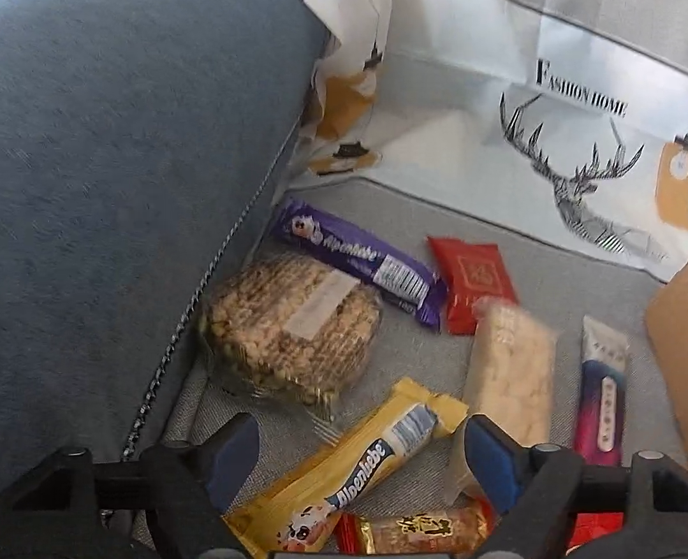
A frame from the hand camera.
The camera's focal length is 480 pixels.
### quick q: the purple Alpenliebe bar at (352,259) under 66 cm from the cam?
Yes.

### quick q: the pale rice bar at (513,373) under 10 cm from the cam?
No.

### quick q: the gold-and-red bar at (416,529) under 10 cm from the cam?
No.

